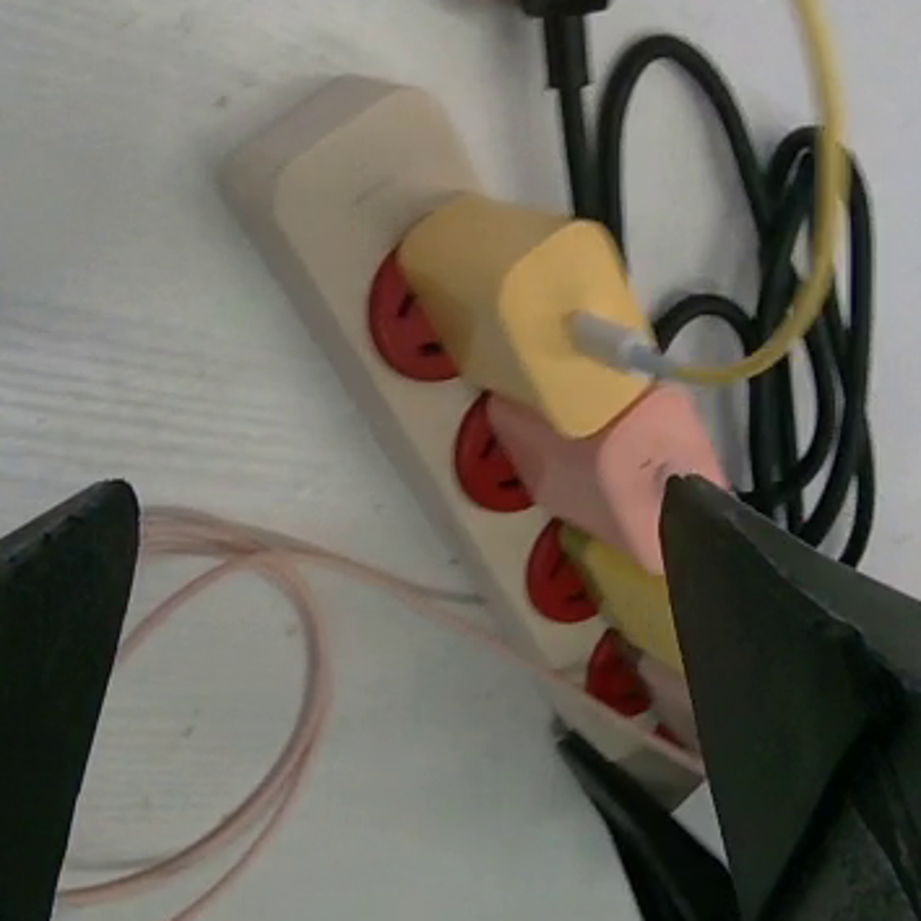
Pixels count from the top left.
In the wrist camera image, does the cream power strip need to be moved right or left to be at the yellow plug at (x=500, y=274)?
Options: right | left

right

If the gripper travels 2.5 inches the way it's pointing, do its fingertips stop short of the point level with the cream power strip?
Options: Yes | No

Yes

